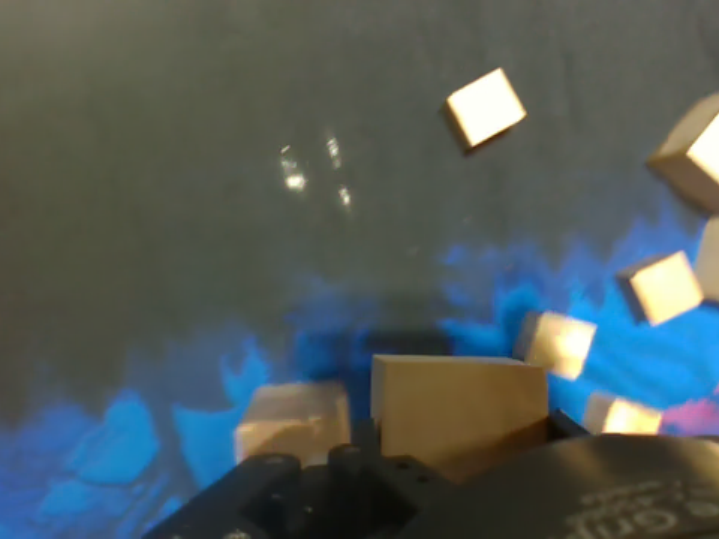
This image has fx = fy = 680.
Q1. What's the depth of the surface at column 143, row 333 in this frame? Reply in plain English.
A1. I'd say 38.9 centimeters.

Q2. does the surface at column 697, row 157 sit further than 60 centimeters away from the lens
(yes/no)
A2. no

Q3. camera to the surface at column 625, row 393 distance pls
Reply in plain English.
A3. It's 40.7 centimeters away.

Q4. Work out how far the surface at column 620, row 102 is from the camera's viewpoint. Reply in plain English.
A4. The depth is 40.2 centimeters.

